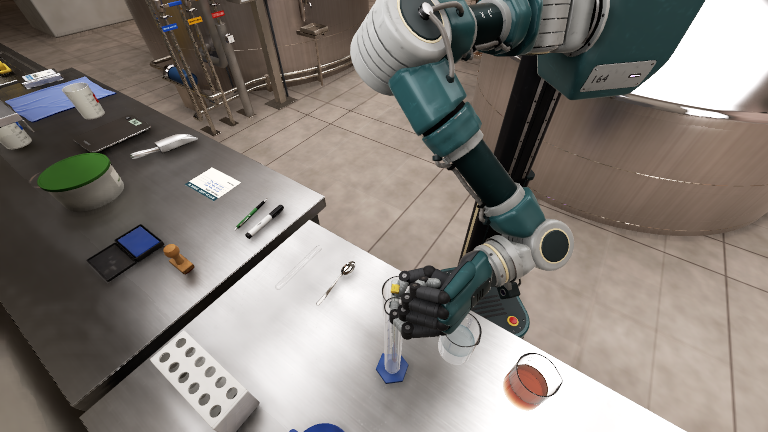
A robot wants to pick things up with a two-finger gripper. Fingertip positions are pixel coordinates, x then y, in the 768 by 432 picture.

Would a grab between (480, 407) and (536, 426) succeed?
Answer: No

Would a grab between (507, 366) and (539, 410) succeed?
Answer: Yes

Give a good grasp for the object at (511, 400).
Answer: [[504, 365], [543, 413]]

